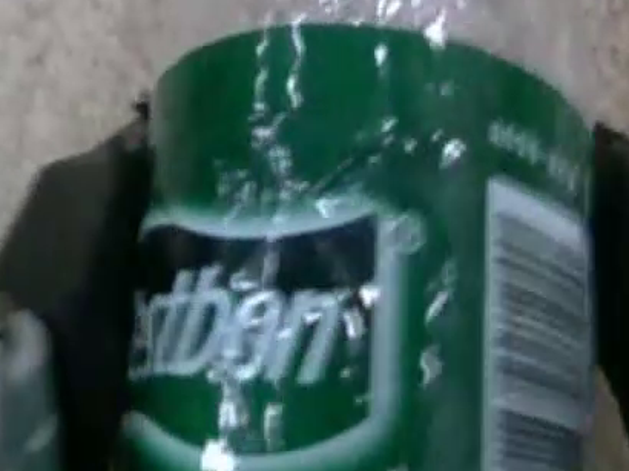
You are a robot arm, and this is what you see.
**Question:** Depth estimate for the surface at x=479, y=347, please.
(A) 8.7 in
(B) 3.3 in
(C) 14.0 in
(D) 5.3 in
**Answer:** B

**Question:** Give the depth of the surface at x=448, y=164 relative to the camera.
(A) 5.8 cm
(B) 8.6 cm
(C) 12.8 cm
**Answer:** B

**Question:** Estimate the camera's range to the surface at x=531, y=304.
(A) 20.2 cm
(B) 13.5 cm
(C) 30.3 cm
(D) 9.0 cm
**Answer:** D

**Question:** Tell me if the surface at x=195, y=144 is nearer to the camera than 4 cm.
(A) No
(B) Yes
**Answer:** A

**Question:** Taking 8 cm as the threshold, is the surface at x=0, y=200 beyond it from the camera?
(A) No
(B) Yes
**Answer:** B

